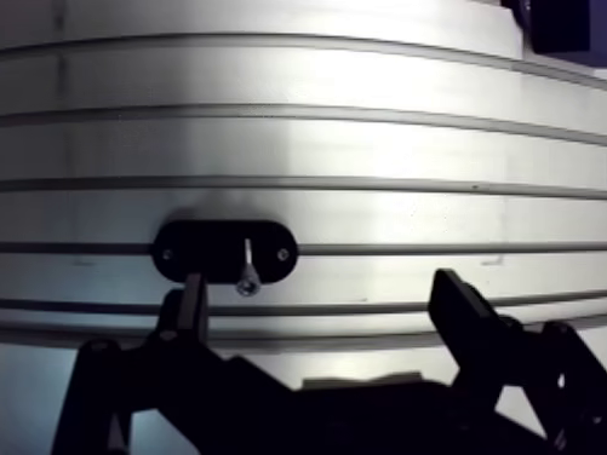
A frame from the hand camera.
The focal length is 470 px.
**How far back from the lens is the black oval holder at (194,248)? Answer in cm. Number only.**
32.5

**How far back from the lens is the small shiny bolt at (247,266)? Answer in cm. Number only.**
30.0

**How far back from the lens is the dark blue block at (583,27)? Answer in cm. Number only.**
22.9

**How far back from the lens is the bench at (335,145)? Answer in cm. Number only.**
31.9

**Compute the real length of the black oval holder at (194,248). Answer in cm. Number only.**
10.7

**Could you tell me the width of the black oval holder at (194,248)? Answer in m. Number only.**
0.044

